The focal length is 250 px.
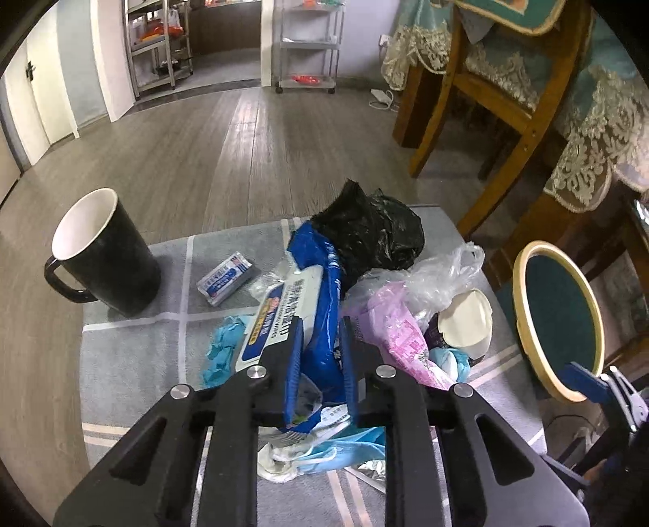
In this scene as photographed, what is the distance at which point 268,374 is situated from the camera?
0.245 ft

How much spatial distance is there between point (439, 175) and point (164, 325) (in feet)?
3.045

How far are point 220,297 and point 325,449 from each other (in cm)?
16.9

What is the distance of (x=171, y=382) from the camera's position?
0.181m

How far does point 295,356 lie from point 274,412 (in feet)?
0.096

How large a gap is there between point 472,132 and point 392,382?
163.0 centimetres

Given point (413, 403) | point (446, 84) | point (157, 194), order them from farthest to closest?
1. point (157, 194)
2. point (446, 84)
3. point (413, 403)

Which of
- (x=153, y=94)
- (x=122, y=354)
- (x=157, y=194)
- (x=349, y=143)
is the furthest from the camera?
(x=153, y=94)

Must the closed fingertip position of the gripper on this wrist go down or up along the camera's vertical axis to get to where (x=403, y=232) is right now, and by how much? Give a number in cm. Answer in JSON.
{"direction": "up", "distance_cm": 6.6}

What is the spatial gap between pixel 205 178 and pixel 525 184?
4.744 ft

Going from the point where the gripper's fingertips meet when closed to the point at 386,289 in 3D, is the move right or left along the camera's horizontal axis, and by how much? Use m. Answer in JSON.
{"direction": "right", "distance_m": 0.045}

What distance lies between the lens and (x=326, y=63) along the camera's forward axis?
1153 mm

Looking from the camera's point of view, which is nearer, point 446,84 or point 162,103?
point 446,84

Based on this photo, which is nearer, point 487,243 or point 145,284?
point 145,284

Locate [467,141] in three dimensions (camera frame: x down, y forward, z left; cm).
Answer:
(-66.8, 105.7, -78.5)

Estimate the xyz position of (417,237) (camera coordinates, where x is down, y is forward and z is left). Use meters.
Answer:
(-0.027, 0.230, -0.093)

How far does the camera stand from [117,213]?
0.494 ft

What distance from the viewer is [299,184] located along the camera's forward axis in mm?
695

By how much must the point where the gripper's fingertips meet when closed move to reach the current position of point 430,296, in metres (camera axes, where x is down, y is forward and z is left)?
(-0.012, 0.042, -0.081)

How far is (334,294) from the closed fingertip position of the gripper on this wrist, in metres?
0.022

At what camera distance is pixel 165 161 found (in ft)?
2.431

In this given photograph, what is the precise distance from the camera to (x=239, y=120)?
0.929 meters

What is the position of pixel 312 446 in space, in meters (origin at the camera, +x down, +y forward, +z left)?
(0.105, 0.118, 0.006)

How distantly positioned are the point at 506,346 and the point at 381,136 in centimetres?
94.8

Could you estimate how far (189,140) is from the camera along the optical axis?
0.827 meters

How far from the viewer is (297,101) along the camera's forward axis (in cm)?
108.4

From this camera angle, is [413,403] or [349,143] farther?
[349,143]
